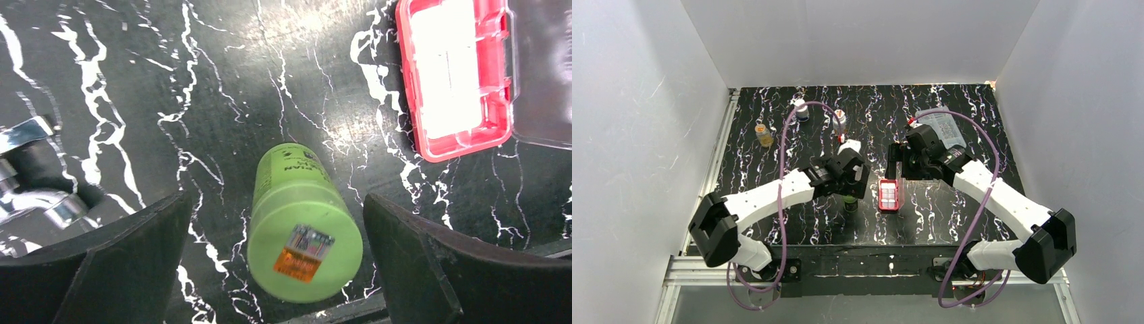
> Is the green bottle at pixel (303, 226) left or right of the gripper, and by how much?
12 mm to the right
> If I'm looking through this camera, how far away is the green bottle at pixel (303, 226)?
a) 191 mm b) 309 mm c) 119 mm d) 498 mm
c
